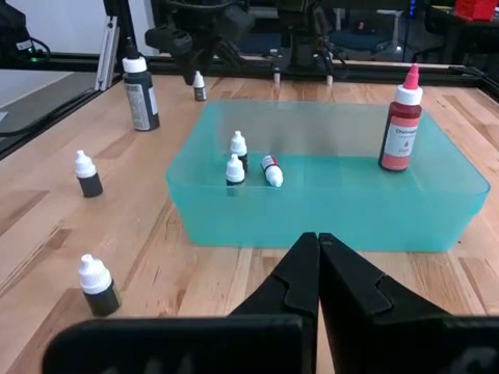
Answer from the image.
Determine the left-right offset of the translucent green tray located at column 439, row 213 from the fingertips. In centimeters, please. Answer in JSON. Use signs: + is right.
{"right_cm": 10.8}
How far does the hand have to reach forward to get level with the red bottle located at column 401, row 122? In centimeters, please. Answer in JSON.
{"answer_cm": 27.2}
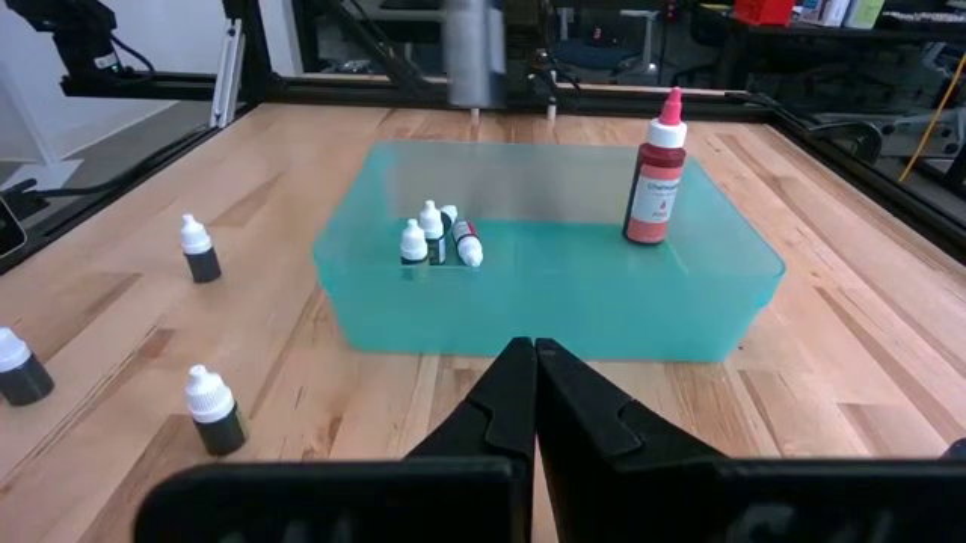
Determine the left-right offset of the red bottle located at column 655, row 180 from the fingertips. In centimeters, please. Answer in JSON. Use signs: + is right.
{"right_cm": 11.4}
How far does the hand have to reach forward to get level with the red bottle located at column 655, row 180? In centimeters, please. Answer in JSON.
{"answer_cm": 27.3}
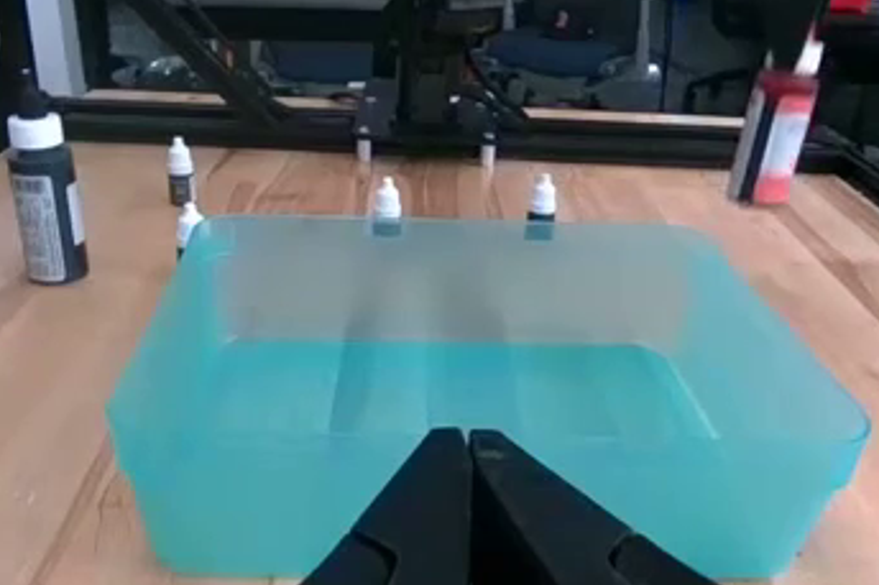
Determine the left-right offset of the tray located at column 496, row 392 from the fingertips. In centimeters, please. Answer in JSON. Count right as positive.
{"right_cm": 4.0}
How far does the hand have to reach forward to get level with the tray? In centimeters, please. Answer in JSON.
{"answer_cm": 27.0}
